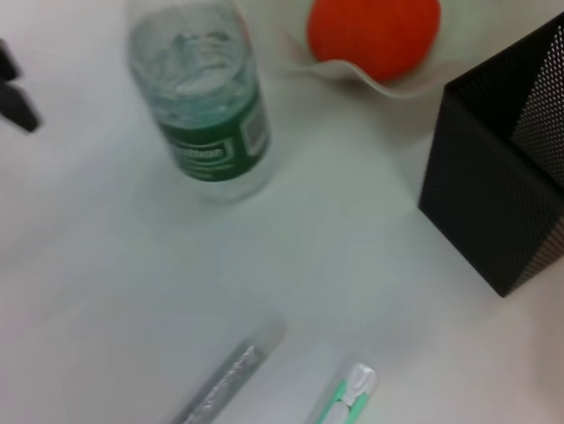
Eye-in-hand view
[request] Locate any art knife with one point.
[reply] (x=340, y=412)
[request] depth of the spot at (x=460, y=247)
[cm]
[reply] 32.8 cm
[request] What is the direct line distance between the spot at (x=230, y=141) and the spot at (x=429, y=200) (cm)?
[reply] 11.5 cm
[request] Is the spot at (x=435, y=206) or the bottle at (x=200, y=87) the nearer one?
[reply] The bottle at (x=200, y=87)
